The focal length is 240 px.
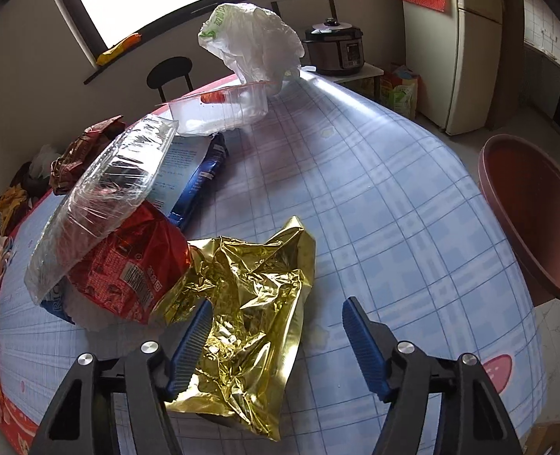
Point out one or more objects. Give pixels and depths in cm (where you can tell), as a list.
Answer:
- clear ribbed plastic clamshell tray [102, 198]
- reddish-brown round basin [536, 213]
- crumpled gold foil wrapper [249, 302]: 13.9 cm
- red printed snack bag [129, 268]: 13.0 cm
- dark blue flat packet [203, 174]: 22.7 cm
- clear plastic tub [222, 109]

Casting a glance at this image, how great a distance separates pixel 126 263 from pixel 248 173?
14.7 centimetres

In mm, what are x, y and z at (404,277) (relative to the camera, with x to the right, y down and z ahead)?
(77, 30, 131)

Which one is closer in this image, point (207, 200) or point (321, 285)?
point (321, 285)

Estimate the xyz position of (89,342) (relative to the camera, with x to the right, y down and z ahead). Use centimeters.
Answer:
(-20.3, 11.9, 17.1)

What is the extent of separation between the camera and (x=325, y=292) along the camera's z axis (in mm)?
151

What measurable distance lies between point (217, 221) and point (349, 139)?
0.143 meters

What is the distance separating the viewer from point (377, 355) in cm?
7.0

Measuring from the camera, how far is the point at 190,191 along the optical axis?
0.218 m

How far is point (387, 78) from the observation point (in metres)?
1.179

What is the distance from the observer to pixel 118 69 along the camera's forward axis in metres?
0.799

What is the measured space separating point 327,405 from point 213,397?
67 mm

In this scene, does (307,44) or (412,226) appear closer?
(412,226)

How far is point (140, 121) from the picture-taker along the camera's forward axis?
13.9cm

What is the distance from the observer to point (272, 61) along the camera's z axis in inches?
9.85

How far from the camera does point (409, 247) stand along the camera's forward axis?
13.6 centimetres

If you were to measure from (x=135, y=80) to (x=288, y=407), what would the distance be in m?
1.395
